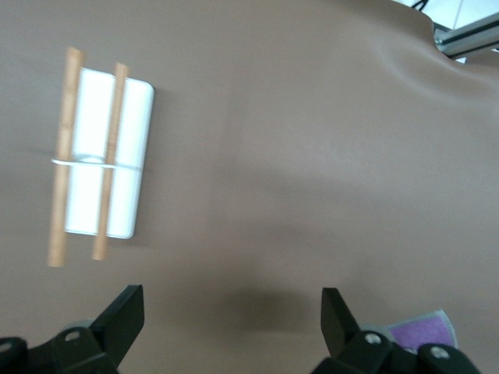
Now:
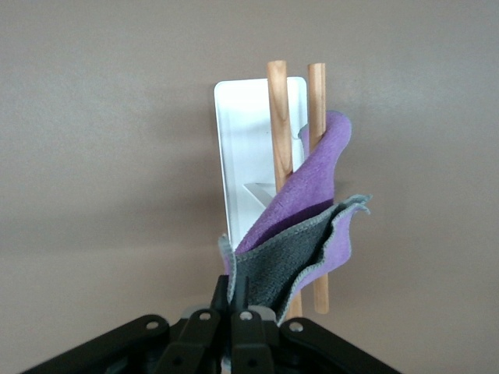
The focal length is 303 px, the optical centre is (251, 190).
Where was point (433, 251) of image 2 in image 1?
[248, 259]
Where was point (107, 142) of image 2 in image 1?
out of view
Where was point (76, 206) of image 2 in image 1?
out of view
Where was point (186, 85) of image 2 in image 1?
[55, 63]
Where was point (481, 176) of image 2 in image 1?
[298, 206]
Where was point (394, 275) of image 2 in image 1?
[208, 271]
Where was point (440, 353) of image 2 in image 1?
[243, 358]
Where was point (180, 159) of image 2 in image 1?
[35, 118]
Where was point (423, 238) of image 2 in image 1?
[240, 245]
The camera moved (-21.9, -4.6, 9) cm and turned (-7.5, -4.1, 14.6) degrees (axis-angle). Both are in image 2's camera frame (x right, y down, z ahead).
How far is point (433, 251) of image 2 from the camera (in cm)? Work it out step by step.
Match in image 1: (248, 259)
Lens distortion: small
With the camera's turn undone = (248, 259) rotated by (7.5, 4.1, -14.6) degrees = (282, 215)
Shift in x = 282 - 433 = -151 px
Pixels from centre = 282 - 251 = 31 px
Depth = (focal length · move right - pixels from centre · move ahead) / shift = (303 · (-21.9) - 31 · 9) / (-151) = (-6635.7 - 279) / (-151) = -6914.7 / (-151) = 45.8 cm
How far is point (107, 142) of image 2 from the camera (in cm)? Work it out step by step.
Match in image 1: out of view, so can't triangulate
Depth ≈ 32.6 cm
